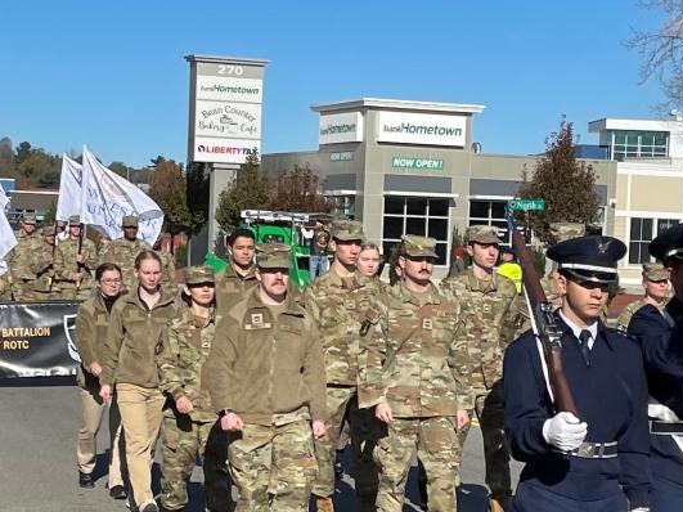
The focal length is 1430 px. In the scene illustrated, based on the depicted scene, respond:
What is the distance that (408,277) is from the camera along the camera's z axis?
9.54 metres

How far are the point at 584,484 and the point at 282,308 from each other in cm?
355

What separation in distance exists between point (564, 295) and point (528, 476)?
2.37 ft

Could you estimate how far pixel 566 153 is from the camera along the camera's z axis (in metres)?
56.6

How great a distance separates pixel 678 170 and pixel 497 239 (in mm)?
55935

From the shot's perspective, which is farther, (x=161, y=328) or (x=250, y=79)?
(x=250, y=79)

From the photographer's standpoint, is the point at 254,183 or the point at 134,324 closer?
the point at 134,324

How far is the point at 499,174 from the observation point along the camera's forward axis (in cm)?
6229

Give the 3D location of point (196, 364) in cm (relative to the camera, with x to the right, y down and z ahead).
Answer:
(-98, 73, 958)

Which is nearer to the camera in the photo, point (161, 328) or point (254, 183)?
point (161, 328)

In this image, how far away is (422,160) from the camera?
60407 millimetres

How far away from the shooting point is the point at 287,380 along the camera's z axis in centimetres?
849

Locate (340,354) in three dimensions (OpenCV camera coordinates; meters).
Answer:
(-0.01, 0.70, 10.23)

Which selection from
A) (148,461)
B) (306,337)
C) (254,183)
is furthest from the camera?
(254,183)

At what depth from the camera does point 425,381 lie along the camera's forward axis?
9.10m

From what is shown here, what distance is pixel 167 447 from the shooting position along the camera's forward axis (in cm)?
963

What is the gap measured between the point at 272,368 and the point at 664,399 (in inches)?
125

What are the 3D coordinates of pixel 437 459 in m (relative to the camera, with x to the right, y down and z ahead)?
(0.61, 1.28, 9.00)

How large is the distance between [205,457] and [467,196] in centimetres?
5263

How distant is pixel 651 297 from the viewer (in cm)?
1155

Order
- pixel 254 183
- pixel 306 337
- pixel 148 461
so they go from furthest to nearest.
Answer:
pixel 254 183 > pixel 148 461 > pixel 306 337

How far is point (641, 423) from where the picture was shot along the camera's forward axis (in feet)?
18.3

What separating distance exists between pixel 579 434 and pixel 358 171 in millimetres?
55346
